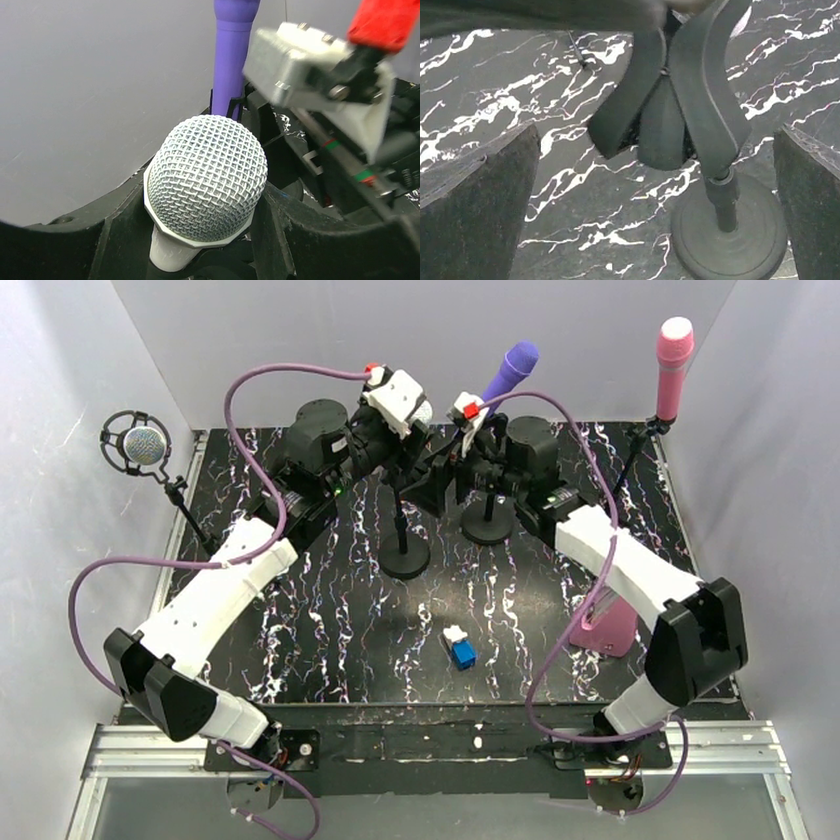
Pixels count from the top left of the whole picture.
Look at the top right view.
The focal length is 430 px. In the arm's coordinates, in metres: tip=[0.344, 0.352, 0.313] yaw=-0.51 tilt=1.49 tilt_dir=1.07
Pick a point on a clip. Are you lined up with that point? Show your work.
Clip: pixel (690, 69)
Where the gripper would land if lowered vertically: (653, 135)
Offset right in the picture ~ 0.015 m
Offset up in the picture ~ 0.007 m
Picture right, in the arm's axes = (cos(yaw), sin(yaw)) = (cos(-0.51), sin(-0.51)) = (0.873, -0.488)
Picture up, in the arm's axes = (-sin(yaw), cos(yaw)) = (0.488, 0.873)
Move = offset right * picture right + offset up * picture up = 0.015 * (0.873, -0.488) + 0.007 * (0.488, 0.873) = (0.017, -0.001) m
Target = tip + move = (0.344, 0.352) + (0.017, -0.001) = (0.361, 0.351) m
Distance to move = sqrt(0.017**2 + (-0.001)**2) = 0.017 m
Lined up (within 0.02 m)? 0.017 < 0.02, so yes
